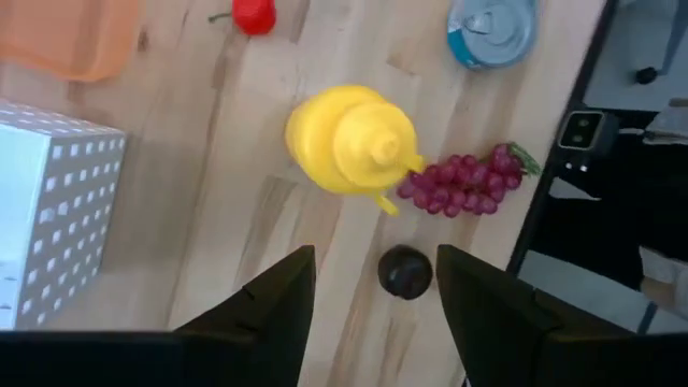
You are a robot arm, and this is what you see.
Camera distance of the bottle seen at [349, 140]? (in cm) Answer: 17.7 centimetres.
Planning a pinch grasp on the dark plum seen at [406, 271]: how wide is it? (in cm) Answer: 5.7 centimetres.
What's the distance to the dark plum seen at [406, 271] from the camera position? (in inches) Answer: 13.9 inches.
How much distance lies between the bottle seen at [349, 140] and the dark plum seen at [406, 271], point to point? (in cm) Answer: 21.3 centimetres.
